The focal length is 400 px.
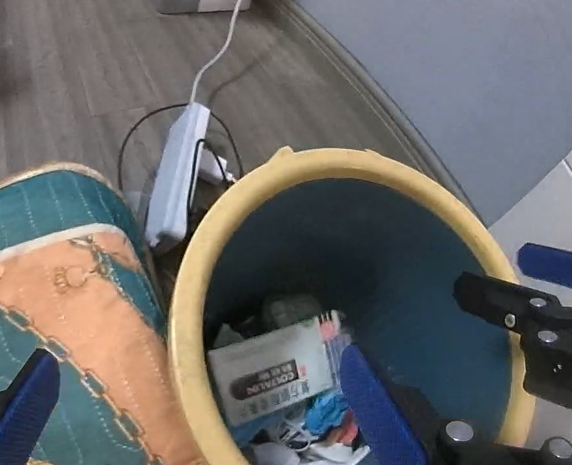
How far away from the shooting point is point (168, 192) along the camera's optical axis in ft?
1.497

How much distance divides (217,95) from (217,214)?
1.699 feet

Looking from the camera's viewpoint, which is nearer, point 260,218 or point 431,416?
point 431,416

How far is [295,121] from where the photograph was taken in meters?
0.696

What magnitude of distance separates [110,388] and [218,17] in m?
0.883

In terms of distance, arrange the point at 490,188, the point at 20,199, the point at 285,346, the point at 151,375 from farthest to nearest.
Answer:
the point at 490,188 > the point at 285,346 > the point at 20,199 > the point at 151,375

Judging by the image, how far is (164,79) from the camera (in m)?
0.663

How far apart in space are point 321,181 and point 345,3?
0.610 meters

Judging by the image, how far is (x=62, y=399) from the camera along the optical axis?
168 millimetres

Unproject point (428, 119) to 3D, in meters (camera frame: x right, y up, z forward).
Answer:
(0.253, 0.191, 0.646)

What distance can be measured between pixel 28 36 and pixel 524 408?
3.160 ft

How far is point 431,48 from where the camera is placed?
1.924ft

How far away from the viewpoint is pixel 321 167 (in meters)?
0.268

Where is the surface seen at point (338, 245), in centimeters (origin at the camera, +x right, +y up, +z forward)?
(4.5, -1.1, 34.3)

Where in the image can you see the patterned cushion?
[20, 349]

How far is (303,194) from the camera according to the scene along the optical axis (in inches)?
10.78

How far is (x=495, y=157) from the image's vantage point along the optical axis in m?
0.554

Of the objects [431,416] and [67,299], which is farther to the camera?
[67,299]
